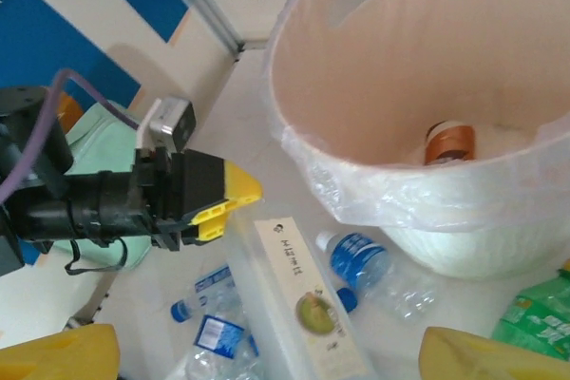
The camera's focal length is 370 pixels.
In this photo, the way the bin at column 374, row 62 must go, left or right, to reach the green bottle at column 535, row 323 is right.
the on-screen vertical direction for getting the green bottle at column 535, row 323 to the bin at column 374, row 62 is up
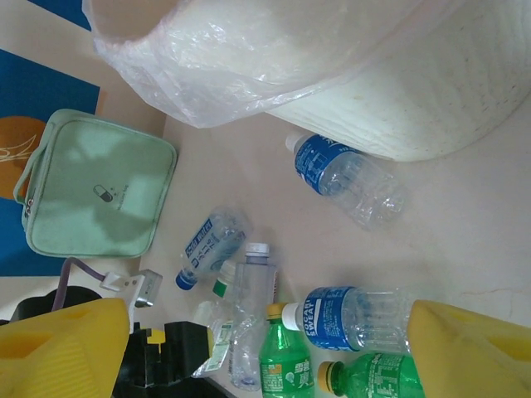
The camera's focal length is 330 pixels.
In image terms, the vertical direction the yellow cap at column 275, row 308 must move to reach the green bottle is down.
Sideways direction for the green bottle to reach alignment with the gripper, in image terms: left.
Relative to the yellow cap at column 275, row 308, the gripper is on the left.
